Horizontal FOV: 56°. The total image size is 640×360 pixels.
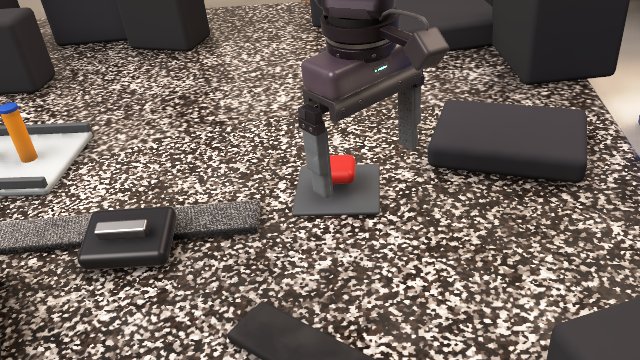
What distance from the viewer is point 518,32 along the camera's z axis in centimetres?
88.8

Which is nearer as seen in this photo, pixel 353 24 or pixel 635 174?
pixel 353 24

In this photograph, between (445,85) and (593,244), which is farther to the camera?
(445,85)

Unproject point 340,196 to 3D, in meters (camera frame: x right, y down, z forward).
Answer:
(0.024, 0.019, 0.697)

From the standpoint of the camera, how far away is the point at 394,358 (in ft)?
1.67

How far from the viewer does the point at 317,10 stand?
1153 mm

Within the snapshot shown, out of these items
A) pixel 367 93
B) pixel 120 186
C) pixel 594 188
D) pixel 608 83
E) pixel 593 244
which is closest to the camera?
pixel 367 93

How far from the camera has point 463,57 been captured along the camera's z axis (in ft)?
3.29

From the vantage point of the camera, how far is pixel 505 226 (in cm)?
63.6

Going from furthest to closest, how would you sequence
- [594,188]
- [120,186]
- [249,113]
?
[249,113], [120,186], [594,188]

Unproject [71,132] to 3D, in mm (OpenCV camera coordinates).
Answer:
(-363, -69, 875)

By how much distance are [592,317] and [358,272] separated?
0.732ft

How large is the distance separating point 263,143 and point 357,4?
352 millimetres

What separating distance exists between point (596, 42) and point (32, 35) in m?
0.90

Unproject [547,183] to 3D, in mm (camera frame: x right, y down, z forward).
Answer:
(262, 4, 692)

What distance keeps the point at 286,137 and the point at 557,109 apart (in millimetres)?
357

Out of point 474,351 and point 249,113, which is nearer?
point 474,351

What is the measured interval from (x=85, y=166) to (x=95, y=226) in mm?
200

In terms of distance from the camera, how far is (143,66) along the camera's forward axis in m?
1.10

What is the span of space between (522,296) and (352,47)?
0.28 meters

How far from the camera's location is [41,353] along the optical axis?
0.55 metres

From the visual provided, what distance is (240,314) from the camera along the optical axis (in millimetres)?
565

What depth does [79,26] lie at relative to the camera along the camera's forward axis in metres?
1.20
